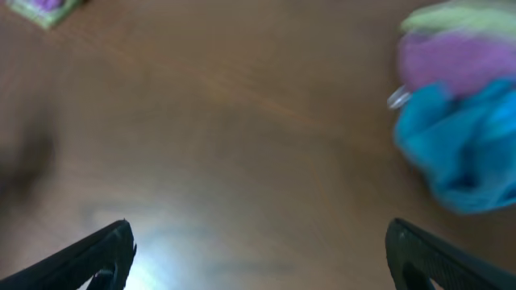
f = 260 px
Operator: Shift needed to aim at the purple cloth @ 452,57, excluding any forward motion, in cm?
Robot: right: 26 centimetres; up: 3 centimetres
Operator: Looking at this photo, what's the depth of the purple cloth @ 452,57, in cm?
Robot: 35 centimetres
